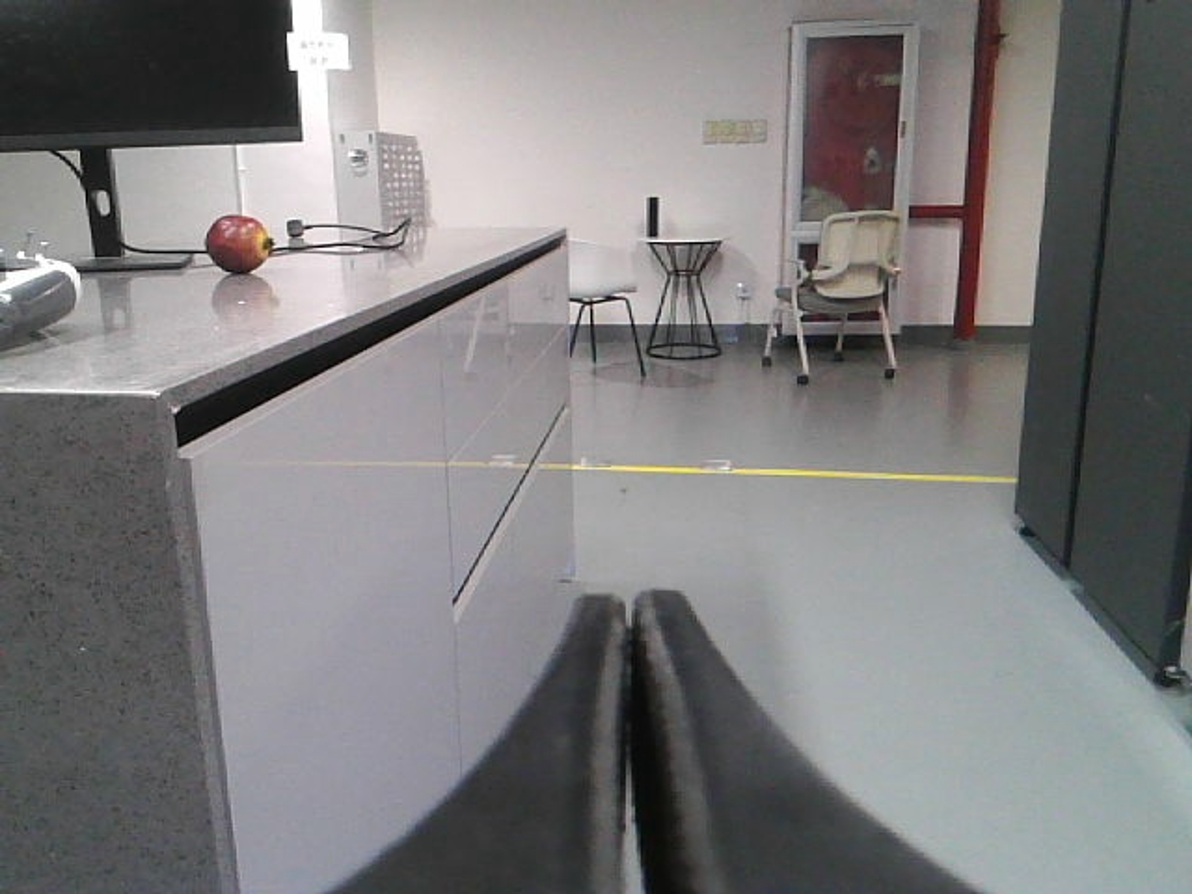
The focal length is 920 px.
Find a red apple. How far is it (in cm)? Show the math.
Location: (237, 243)
Edges: (216, 264), (258, 222)
Size in pixels = √((258 - 216)² + (264 - 222)²) = 59 px
Real size ≈ 7.7 cm
Depth = focal length · real size / size in pixels = 920 · 7.7 / 59 = 120.1 cm
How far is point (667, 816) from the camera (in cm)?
8.4
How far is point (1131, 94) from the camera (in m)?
2.077
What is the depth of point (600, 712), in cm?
8.6
